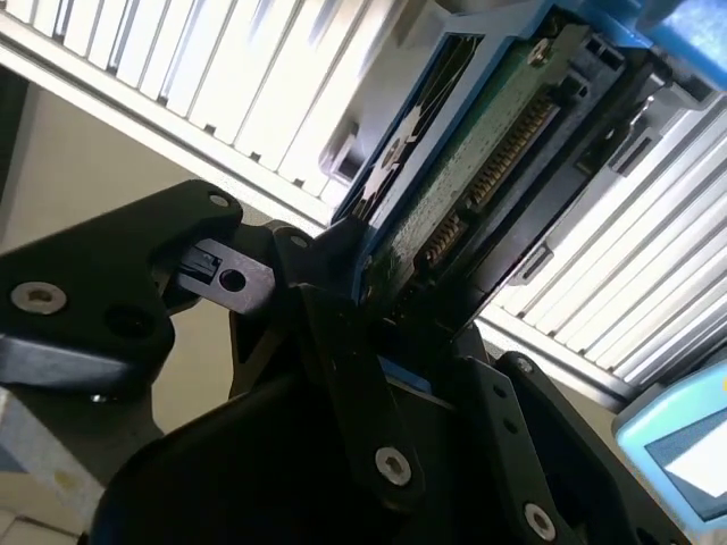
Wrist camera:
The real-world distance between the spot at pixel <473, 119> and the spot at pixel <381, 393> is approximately 8 cm.
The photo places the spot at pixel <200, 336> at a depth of 152 cm.
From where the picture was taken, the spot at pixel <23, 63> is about 34 cm away.
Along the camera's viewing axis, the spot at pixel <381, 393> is 8 cm out.
